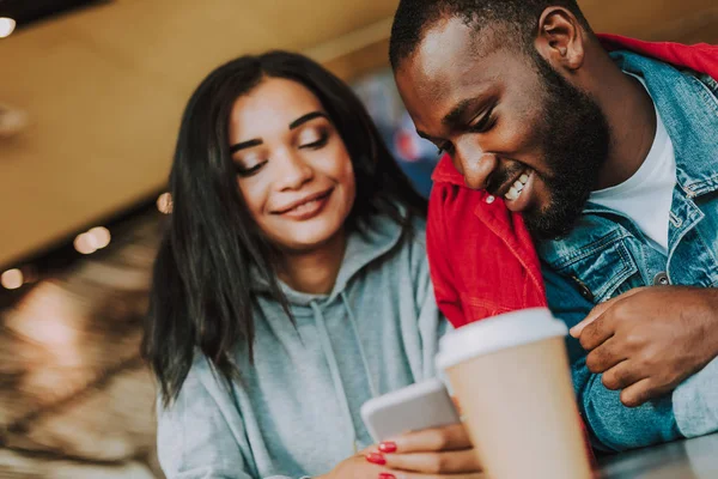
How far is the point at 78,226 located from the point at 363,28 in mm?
1270

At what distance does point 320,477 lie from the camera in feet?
3.82

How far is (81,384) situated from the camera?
222cm

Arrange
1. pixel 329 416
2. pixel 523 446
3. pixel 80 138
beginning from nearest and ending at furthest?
pixel 523 446 → pixel 329 416 → pixel 80 138

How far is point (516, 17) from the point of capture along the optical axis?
117 centimetres

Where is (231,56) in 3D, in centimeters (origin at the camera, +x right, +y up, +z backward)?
(-46, 66, -286)

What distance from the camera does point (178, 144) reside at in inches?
65.5

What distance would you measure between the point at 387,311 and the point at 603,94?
62 cm

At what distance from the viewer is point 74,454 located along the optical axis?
2.05 metres

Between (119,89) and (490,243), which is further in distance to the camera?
(119,89)

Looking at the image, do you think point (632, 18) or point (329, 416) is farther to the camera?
point (632, 18)

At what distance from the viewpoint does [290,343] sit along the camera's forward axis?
1.56 metres

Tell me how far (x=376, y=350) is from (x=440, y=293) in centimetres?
25

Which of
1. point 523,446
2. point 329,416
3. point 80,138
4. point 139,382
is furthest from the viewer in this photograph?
point 80,138

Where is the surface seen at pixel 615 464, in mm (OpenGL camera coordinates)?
(302, -264, -923)

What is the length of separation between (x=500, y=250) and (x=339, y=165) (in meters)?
0.41

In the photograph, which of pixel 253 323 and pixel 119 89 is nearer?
pixel 253 323

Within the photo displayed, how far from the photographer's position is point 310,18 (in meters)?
2.86

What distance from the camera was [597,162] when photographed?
3.91 ft

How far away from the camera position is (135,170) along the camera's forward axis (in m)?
2.88

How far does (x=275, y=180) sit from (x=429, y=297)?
0.38 m

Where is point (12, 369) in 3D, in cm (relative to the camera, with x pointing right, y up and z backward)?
(-100, -37, -226)

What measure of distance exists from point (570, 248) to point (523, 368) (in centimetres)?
67
